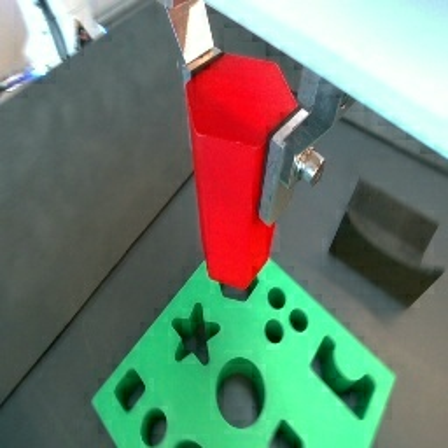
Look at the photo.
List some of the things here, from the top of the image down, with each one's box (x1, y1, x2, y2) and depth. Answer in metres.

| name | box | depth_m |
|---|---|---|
| black curved block | [329, 180, 443, 304] | 0.420 |
| green shape sorting board | [93, 261, 396, 448] | 0.284 |

